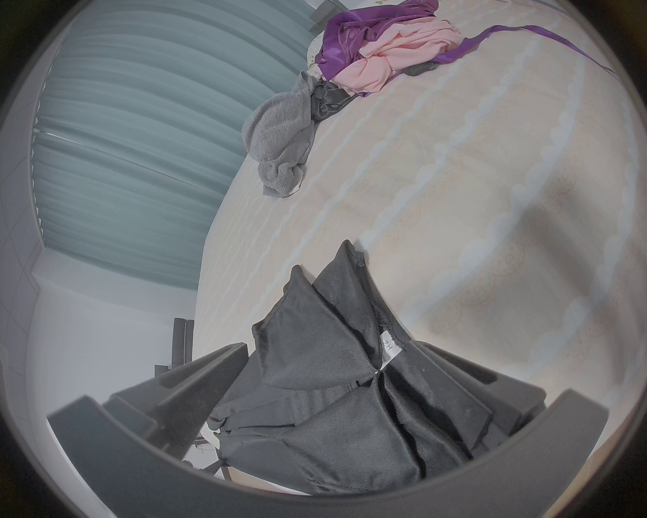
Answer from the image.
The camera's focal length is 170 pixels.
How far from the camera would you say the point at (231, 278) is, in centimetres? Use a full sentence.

From where the picture was taken, the point at (231, 278) is about 44.9 centimetres away.

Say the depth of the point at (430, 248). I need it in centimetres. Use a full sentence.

From where the picture was taken, the point at (430, 248) is about 12.0 centimetres away.

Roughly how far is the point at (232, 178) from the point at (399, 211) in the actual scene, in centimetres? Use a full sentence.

The segment joining the point at (232, 178) and the point at (399, 211) has a length of 158.1 centimetres.

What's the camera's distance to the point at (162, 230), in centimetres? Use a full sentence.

The estimated depth of the point at (162, 230) from the camera is 139.6 centimetres.

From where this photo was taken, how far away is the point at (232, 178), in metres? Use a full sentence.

Seen from the camera, the point at (232, 178) lies at a depth of 1.315 metres.

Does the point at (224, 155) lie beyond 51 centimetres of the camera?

Yes.

